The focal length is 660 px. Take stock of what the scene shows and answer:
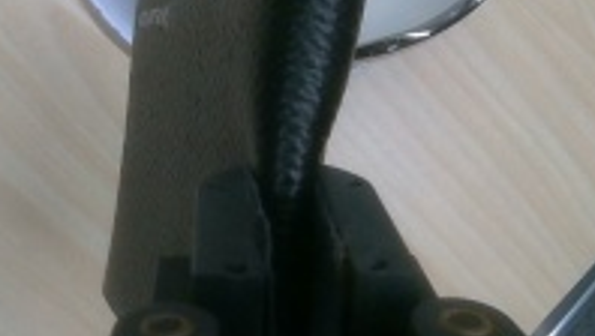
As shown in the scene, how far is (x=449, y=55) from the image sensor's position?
0.312m

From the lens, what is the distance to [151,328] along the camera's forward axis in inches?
2.71

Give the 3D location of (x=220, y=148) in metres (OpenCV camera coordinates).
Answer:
(-0.014, -0.004, 0.118)

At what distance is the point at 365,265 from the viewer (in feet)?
0.256

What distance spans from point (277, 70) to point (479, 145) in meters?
0.244

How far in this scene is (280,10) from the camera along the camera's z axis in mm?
95

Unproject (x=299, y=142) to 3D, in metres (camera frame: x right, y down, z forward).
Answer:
(0.000, -0.004, 0.095)

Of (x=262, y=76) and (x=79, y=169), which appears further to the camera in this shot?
(x=79, y=169)

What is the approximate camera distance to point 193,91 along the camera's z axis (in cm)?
14.2

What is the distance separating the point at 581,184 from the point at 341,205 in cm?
28.5

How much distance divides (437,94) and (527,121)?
1.98 inches

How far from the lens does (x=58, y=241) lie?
0.875 ft

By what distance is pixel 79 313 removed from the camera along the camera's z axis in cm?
27.4

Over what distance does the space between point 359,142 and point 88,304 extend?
140 millimetres

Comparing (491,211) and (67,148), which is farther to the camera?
(491,211)

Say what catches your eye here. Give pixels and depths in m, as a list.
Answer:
- wallet [244,40]: 0.108 m

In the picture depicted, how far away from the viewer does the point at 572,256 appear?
0.348 metres

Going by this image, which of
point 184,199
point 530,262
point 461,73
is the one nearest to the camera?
point 184,199
